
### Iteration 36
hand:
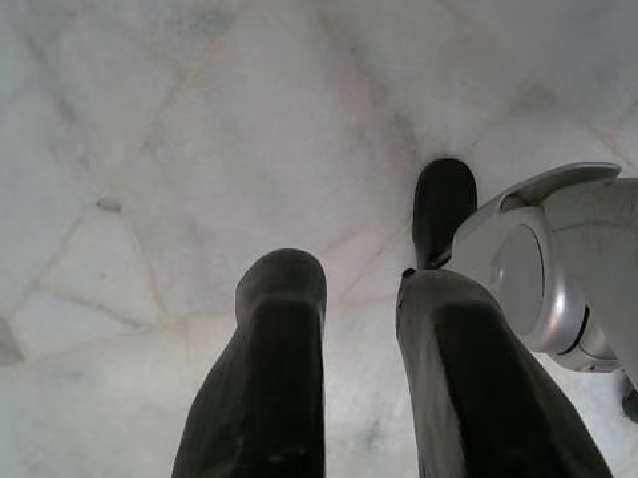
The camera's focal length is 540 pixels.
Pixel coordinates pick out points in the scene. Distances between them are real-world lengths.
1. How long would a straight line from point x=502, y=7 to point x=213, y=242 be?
16.6 inches.

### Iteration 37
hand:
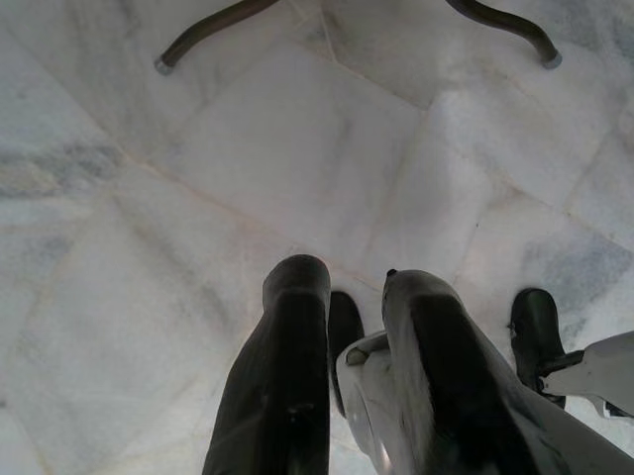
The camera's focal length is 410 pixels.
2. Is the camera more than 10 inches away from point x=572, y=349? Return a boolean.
True
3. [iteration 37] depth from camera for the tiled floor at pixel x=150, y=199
24.3 inches.
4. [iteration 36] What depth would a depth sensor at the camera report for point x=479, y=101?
23.5 inches.

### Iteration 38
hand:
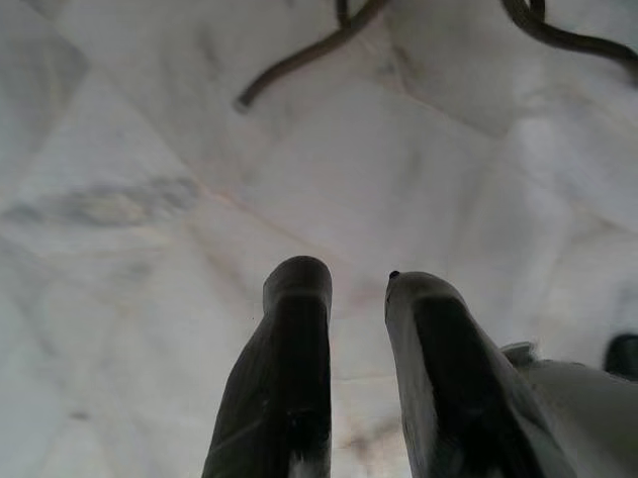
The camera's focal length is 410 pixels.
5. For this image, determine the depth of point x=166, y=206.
27.6 inches.
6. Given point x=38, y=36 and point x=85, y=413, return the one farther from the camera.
Point x=38, y=36.
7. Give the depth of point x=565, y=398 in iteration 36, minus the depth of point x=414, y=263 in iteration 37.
-21.7 inches.
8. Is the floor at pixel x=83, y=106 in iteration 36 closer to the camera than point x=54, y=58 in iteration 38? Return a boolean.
True
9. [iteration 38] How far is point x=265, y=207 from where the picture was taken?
25.5 inches.
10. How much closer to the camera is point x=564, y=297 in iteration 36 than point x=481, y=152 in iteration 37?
15.2 inches.
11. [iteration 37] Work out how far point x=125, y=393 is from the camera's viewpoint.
23.8 inches.
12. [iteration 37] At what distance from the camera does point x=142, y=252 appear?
24.2 inches.
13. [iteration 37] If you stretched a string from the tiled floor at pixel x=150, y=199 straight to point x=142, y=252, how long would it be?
3.3 inches.
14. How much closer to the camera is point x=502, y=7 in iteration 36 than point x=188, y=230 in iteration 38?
3.6 inches.
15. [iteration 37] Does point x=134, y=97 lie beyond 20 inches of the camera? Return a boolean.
True
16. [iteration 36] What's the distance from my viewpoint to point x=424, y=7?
23.1 inches.
